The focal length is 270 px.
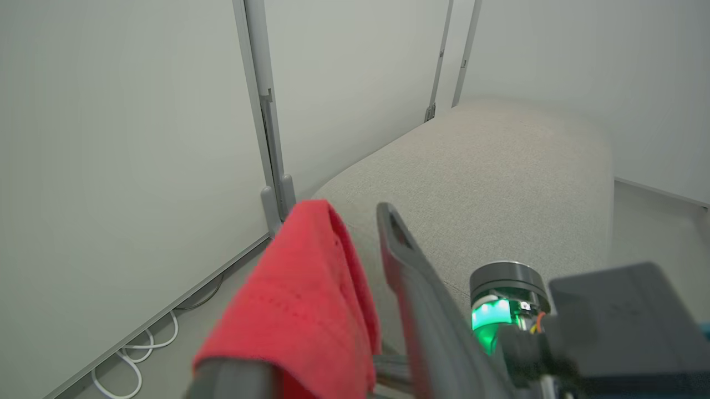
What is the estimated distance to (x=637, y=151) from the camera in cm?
105.0

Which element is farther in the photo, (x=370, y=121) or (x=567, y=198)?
(x=370, y=121)

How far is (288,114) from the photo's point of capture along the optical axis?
2.451 ft

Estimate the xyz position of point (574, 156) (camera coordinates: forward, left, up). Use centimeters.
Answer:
(69.5, -57.9, 9.2)

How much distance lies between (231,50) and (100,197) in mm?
372

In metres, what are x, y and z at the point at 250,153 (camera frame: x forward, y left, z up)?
(0.693, 0.263, 0.096)

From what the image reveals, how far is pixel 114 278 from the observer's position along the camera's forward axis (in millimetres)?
522

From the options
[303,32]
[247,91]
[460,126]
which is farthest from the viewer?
[460,126]

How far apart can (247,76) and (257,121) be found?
10.7 centimetres

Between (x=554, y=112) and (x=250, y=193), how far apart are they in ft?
3.69

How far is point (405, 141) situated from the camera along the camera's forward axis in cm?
78.0

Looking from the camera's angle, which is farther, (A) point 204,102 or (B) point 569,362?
(A) point 204,102

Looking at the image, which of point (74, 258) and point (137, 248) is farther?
point (137, 248)

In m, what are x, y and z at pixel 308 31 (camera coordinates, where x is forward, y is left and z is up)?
(0.693, 0.117, 0.414)

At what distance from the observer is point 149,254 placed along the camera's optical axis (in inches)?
22.26

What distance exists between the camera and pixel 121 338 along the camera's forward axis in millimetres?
571

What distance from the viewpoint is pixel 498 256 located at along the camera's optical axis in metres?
0.42

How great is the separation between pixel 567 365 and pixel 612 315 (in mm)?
16

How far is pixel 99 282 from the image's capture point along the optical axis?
0.50m

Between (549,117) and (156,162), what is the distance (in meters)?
1.16

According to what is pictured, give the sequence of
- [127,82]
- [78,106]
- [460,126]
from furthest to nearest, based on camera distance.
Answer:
1. [460,126]
2. [127,82]
3. [78,106]

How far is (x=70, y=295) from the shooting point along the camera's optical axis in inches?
18.38

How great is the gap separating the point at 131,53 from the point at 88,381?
70.8 centimetres
